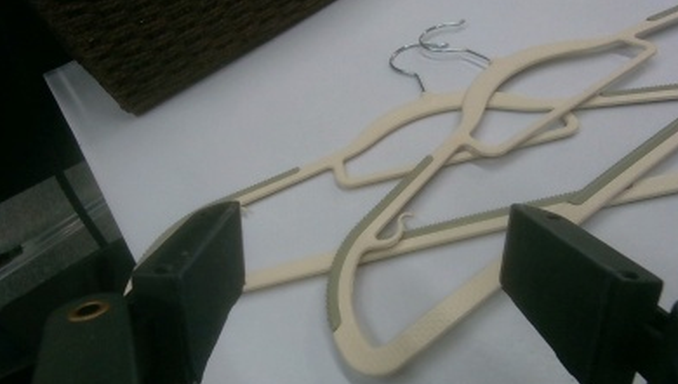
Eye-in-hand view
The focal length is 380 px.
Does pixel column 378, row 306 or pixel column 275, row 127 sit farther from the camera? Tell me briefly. Pixel column 275, row 127 is more distant.
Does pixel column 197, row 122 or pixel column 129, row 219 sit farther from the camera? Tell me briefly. Pixel column 197, row 122 is more distant.
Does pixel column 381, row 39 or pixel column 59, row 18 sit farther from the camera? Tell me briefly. Pixel column 381, row 39 is more distant.
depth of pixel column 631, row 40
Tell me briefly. I'd estimate 0.277m.
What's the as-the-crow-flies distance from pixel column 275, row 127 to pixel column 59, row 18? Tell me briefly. approx 0.180m
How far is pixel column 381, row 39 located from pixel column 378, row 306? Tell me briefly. My estimate is 0.266m.
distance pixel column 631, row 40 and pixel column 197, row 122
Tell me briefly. About 0.347m apart.
